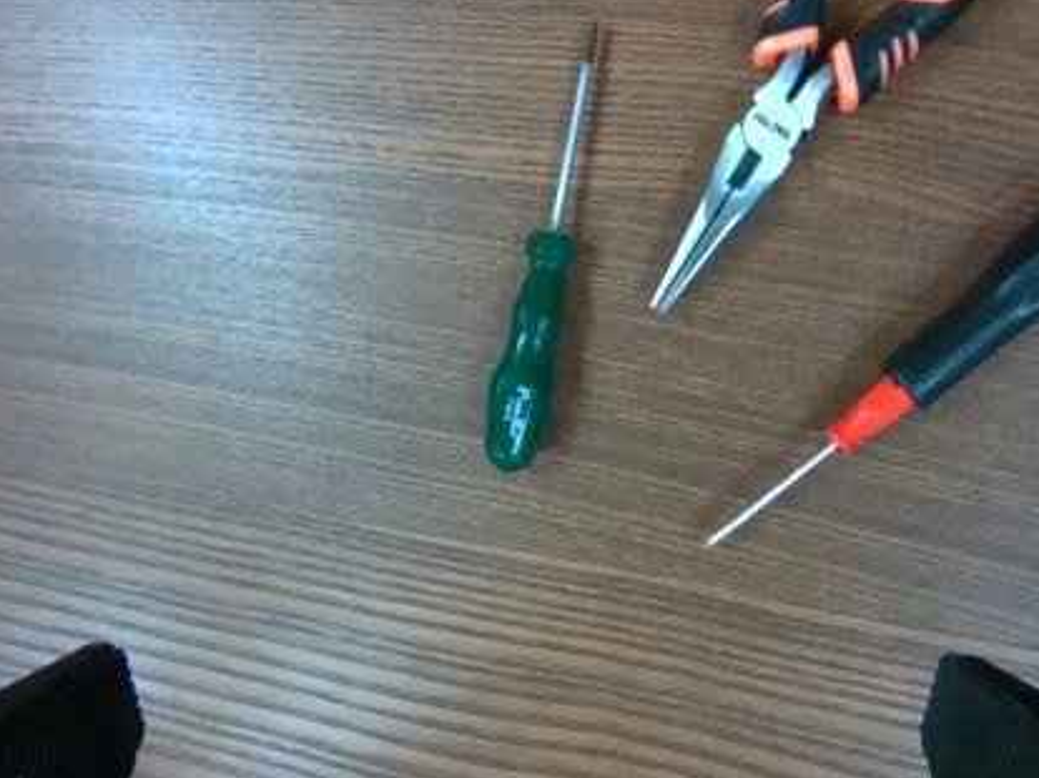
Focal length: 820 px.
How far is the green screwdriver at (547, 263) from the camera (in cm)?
25.1
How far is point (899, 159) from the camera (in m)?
0.234
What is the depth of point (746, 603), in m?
0.252
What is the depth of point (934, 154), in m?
0.232
